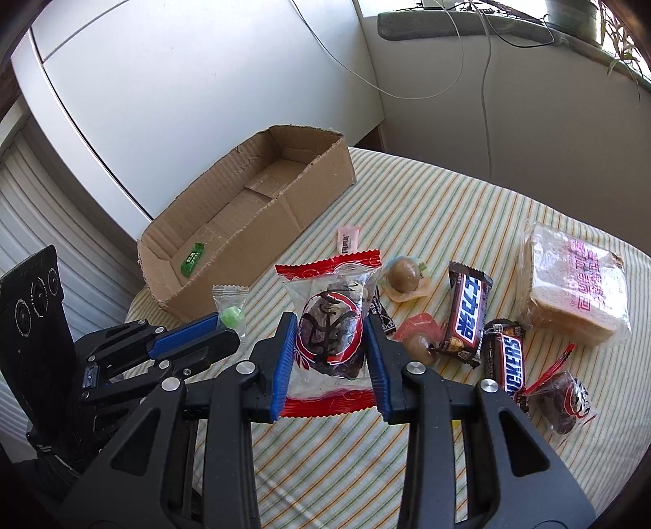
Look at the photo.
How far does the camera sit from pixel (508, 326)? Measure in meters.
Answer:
0.144
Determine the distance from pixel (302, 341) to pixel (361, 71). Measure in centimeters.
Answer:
63.3
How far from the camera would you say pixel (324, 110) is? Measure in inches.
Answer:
18.6
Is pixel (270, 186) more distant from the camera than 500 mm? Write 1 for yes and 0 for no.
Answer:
0
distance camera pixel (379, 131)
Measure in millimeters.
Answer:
672
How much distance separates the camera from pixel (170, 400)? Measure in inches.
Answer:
2.2
